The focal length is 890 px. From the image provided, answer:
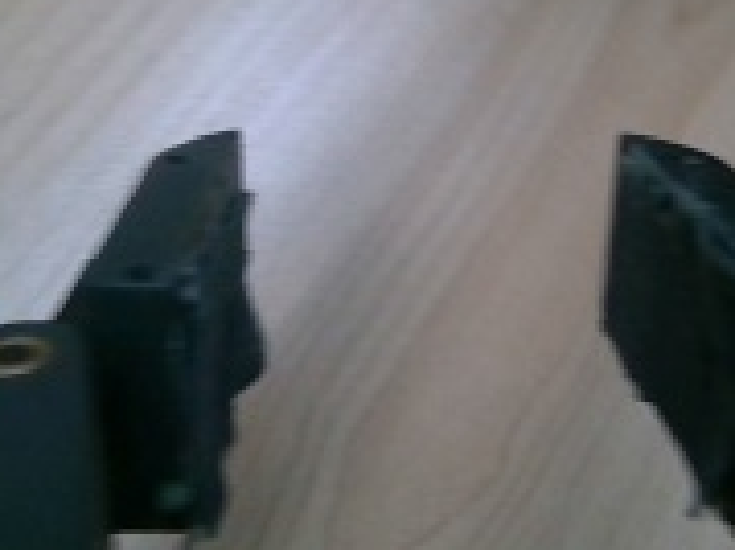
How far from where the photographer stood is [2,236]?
144mm

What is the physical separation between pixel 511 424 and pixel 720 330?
72mm

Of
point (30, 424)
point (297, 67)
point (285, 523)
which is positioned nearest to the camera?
point (30, 424)

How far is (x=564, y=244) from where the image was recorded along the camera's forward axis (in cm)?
16.3

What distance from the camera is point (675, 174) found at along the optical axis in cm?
9.4

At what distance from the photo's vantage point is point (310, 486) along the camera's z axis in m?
0.142

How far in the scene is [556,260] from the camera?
0.162 metres

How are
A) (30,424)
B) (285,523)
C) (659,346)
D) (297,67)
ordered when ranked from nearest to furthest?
(30,424) → (659,346) → (285,523) → (297,67)

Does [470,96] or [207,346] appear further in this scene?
[470,96]

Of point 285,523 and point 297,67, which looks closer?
point 285,523

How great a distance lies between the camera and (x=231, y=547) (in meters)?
0.137

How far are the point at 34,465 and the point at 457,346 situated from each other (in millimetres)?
99

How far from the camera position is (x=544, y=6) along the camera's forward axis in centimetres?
17.9

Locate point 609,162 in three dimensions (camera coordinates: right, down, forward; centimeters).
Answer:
(4.6, -2.2, 17.0)

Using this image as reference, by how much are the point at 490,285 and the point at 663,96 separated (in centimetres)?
5.7

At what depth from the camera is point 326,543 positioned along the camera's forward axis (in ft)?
0.459

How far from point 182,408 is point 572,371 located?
0.310ft

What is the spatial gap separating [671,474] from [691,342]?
74mm

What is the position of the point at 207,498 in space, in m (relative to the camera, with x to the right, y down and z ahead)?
(-0.015, 0.020, 0.083)

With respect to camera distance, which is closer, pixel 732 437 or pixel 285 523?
pixel 732 437

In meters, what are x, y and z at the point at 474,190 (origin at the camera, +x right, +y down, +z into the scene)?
(0.019, -0.016, 0.163)

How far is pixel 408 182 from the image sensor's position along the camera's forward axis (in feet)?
0.528
